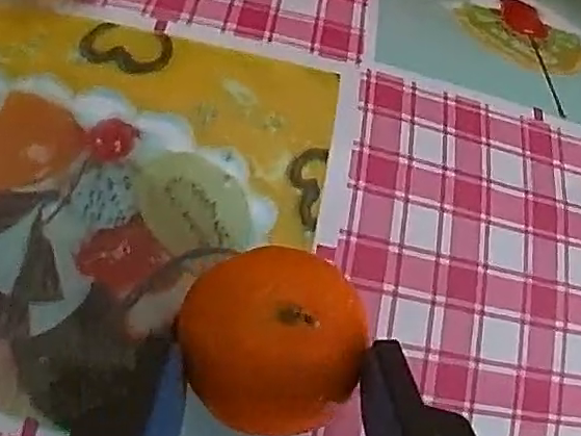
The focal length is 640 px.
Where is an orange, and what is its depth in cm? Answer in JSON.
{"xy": [273, 330], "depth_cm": 11.3}
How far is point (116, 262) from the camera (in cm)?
14.7
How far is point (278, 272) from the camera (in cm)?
11.9
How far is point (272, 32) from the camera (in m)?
0.187
